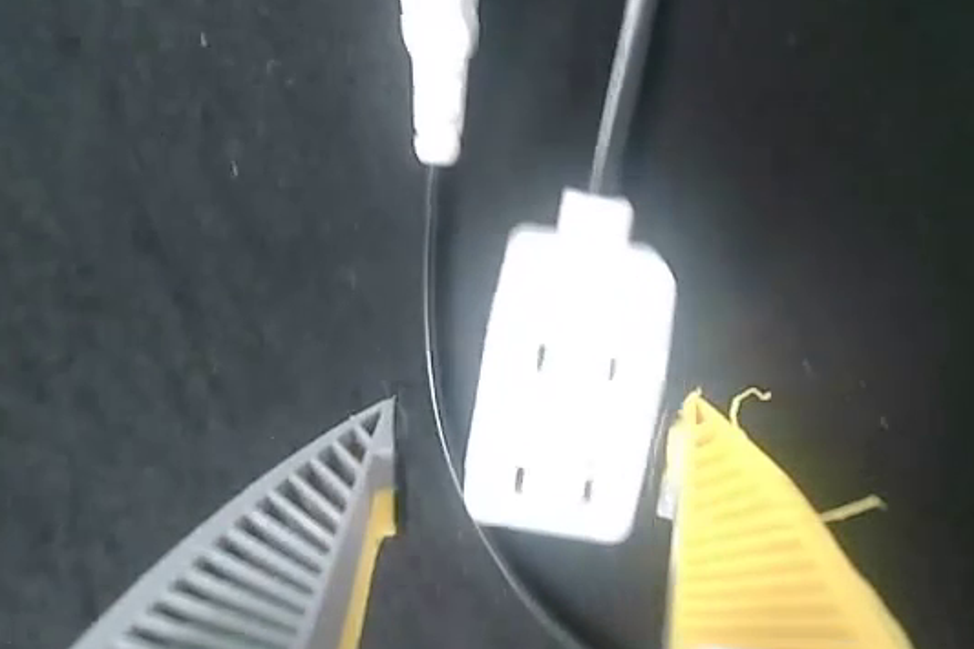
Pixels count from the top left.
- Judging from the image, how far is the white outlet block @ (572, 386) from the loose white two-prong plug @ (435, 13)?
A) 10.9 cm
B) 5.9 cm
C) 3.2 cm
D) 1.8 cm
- B
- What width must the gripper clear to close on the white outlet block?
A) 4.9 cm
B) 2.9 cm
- B
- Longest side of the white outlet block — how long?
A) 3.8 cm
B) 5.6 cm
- B
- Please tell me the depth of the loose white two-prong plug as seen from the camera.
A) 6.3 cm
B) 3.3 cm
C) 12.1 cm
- C
